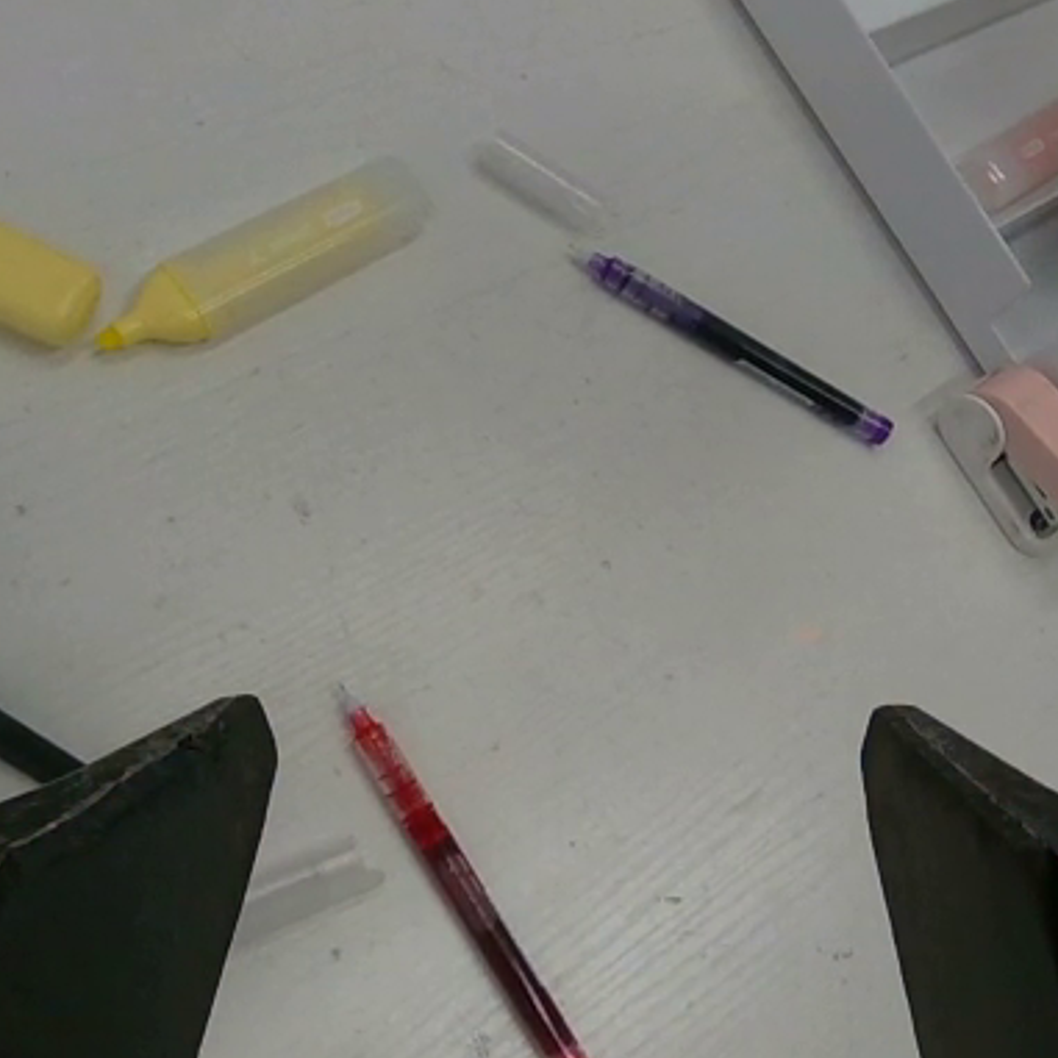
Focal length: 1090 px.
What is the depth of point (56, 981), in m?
0.095
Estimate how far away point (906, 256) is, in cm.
39.9
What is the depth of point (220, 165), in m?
0.315
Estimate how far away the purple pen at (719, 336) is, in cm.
36.2
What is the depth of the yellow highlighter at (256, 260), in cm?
31.1
